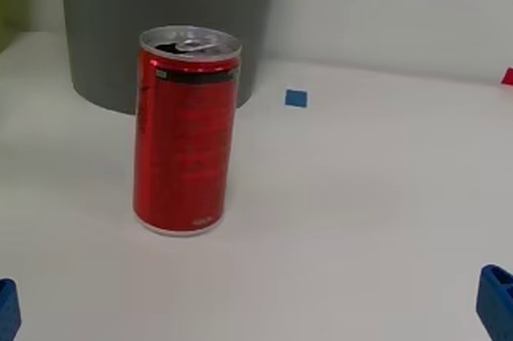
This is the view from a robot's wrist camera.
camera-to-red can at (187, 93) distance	30.6 centimeters
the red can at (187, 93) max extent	11.1 centimeters
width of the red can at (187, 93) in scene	5.0 centimeters
